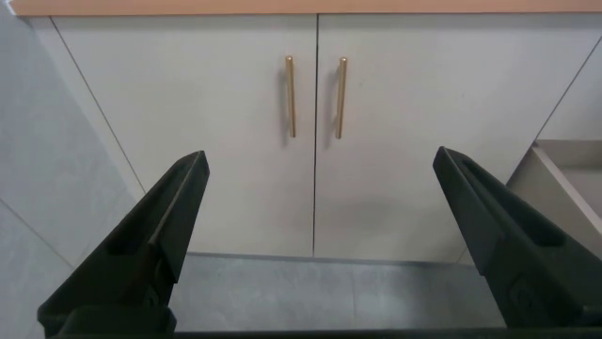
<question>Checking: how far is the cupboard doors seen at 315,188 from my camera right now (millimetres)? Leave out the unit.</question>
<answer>641</answer>
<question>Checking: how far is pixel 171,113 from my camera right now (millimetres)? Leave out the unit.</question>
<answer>515</answer>
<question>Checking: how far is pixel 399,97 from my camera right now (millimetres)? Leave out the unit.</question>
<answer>483</answer>
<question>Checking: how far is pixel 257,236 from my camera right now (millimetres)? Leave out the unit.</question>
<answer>770</answer>
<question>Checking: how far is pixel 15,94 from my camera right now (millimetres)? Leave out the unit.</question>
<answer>435</answer>
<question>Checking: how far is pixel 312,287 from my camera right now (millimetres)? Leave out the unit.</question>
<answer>885</answer>
